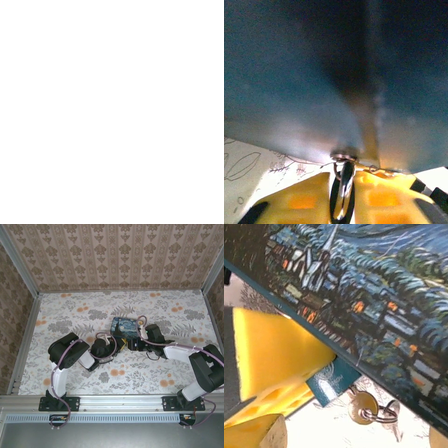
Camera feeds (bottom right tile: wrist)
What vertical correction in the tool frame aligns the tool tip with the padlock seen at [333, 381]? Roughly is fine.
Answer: up 3mm
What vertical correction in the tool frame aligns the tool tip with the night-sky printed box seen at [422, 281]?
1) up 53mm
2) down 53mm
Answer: 1
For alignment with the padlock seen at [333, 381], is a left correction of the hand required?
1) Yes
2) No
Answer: 1
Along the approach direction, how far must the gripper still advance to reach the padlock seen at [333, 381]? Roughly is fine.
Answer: 20mm
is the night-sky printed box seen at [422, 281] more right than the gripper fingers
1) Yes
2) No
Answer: 1
